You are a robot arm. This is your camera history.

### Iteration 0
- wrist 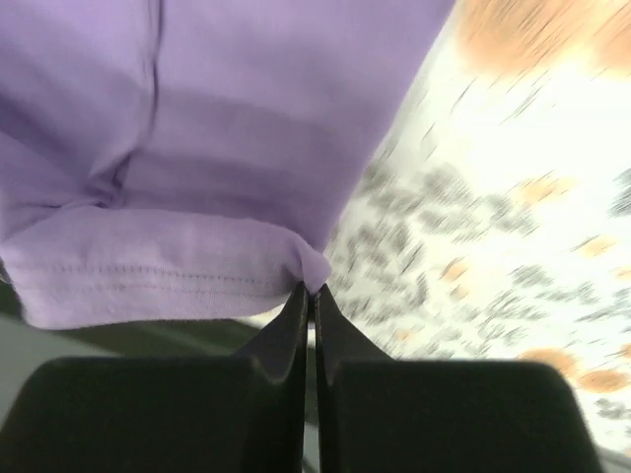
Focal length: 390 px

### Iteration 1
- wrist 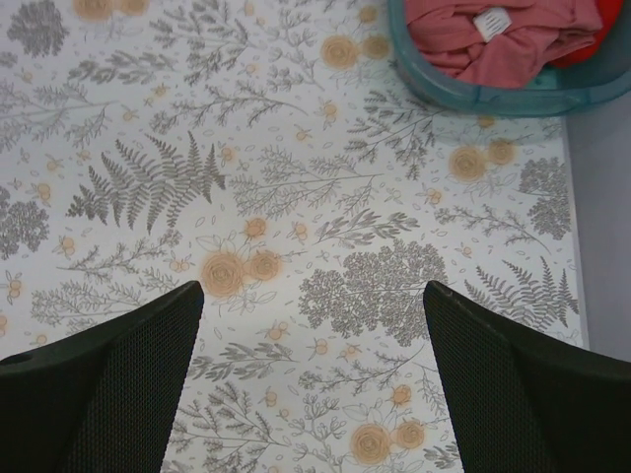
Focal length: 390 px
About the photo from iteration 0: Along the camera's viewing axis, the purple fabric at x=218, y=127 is 6.9 inches out.
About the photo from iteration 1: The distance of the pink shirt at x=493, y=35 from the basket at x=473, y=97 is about 3.6 inches.
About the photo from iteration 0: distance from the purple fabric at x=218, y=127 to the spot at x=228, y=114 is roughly 0.3 inches
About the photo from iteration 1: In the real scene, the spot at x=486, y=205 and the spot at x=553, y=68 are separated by 6.9 inches, point to point.
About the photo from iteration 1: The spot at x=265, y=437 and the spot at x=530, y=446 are 13.5 inches apart.
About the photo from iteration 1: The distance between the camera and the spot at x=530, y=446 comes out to 3.0 inches.
